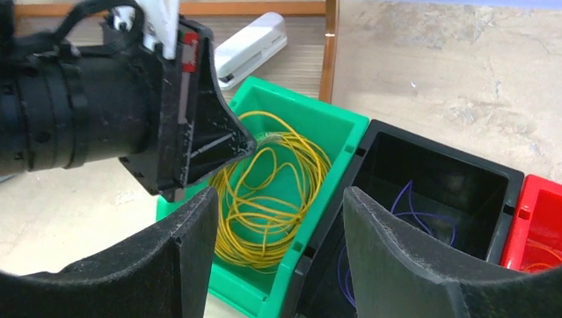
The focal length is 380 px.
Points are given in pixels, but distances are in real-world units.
The distance of point (10, 248) from point (435, 223) is about 41.5 centimeters.
Measured in 3D, the distance from point (530, 313) to point (237, 284) is 27.3 centimeters.
Along the camera's viewing axis, point (136, 18) is 17.9 centimeters out.
The distance from the camera to point (237, 284) is 29.6 centimeters.
